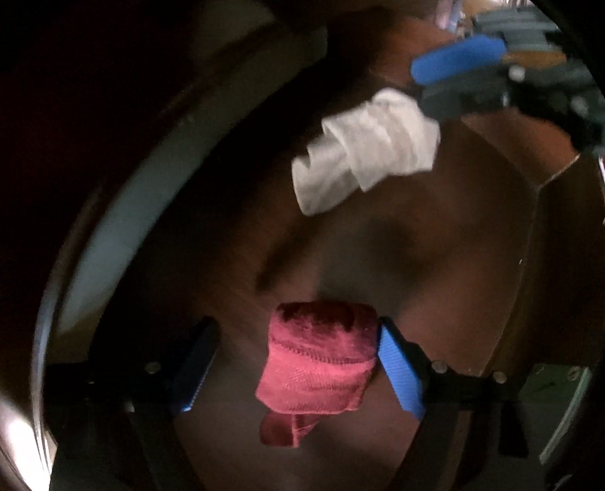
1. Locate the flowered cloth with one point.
can't see any flowered cloth
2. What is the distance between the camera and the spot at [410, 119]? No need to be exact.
10 cm
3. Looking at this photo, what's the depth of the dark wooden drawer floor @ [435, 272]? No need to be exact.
13 cm
